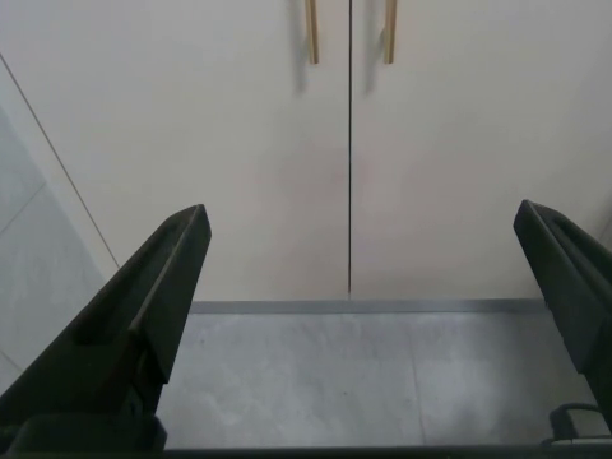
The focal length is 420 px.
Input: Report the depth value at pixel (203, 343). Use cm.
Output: 82.3
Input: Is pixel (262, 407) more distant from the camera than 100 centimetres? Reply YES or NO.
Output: NO
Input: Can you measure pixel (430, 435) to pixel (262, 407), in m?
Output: 0.292
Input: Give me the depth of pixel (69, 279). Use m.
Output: 0.646
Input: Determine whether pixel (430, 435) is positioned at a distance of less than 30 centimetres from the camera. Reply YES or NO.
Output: NO
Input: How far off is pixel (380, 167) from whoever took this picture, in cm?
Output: 55.6
